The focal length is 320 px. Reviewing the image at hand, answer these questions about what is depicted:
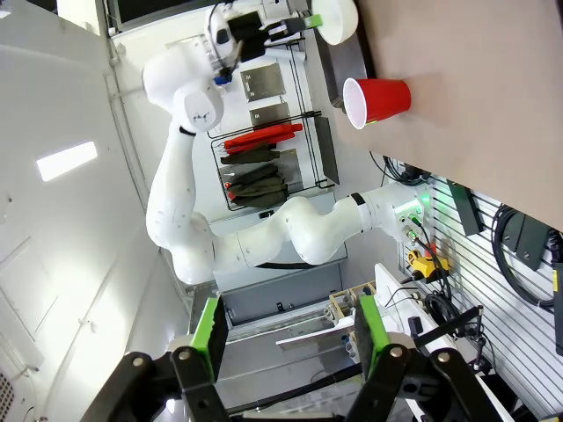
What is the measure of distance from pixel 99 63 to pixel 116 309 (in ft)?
8.21

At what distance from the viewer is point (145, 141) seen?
3.36 m

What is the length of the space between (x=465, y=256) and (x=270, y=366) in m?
2.93

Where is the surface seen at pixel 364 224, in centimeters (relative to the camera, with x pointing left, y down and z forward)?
(-22.7, 2.0, 85.8)

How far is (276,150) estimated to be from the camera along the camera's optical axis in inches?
140.29

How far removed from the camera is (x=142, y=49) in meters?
2.98

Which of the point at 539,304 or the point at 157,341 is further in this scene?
the point at 157,341

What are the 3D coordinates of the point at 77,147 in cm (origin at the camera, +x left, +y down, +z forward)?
(168.2, -57.7, 220.3)

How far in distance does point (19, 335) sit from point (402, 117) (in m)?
1.85

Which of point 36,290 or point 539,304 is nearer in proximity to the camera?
point 539,304

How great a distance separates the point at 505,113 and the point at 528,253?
31.0cm

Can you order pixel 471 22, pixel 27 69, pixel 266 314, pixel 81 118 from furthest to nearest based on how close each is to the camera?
pixel 266 314 > pixel 81 118 > pixel 27 69 > pixel 471 22

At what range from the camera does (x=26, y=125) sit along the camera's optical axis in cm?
154.3

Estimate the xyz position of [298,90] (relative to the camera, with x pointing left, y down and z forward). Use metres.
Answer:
(-0.183, -1.401, 3.341)

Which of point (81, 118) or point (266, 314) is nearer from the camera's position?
point (81, 118)

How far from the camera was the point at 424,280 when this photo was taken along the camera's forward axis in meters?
0.82

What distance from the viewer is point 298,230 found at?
813 mm

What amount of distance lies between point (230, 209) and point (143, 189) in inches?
42.38

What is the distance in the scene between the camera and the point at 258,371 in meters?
3.11

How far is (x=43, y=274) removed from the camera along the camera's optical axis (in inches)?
59.21

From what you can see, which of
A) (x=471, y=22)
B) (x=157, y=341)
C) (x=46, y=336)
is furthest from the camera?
(x=157, y=341)

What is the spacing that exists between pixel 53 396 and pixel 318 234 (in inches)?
66.59

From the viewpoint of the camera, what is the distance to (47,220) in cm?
166.2
